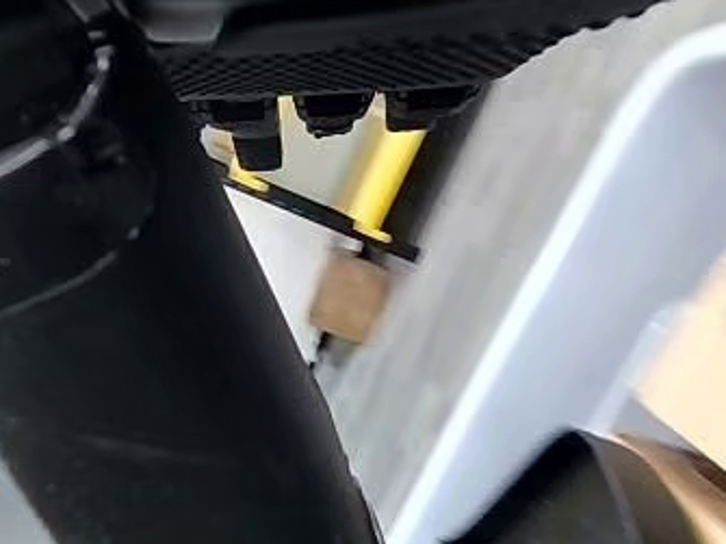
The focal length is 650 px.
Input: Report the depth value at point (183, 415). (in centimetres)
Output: ~6.6cm
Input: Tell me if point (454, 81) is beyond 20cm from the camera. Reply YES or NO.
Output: NO
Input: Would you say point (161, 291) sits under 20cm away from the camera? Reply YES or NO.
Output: YES
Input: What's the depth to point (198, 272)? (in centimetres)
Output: ~6.5cm
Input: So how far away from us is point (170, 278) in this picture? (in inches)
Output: ~2.5in
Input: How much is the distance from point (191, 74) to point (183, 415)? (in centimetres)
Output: ~3.7cm
